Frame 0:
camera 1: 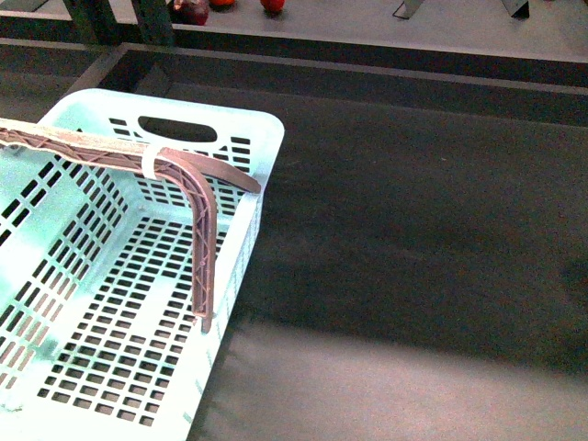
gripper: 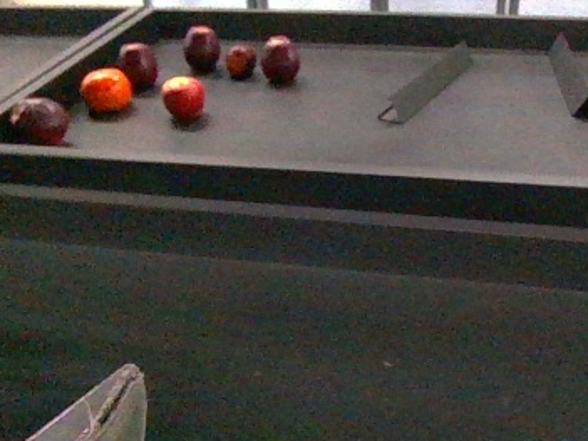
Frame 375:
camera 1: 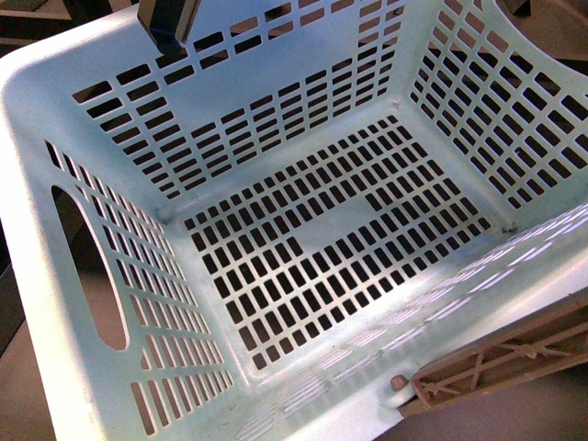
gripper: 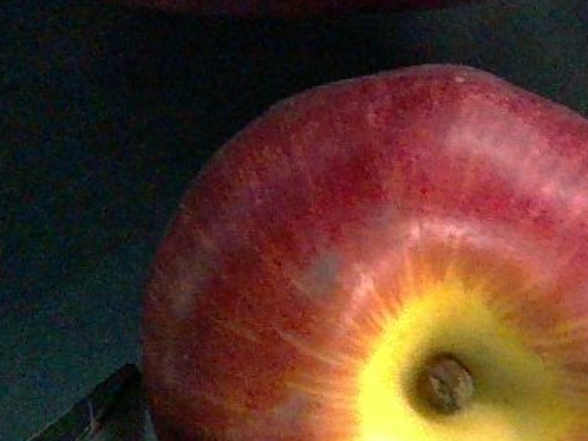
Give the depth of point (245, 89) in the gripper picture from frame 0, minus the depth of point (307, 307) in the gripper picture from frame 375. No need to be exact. 1273 millimeters
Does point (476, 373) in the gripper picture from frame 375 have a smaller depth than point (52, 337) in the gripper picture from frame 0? yes
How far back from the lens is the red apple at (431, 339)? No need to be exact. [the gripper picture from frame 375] 72 millimeters
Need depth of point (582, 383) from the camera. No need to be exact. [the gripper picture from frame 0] 629 millimeters
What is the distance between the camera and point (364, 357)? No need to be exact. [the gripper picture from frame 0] 688 millimeters
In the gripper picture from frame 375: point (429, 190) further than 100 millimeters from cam no
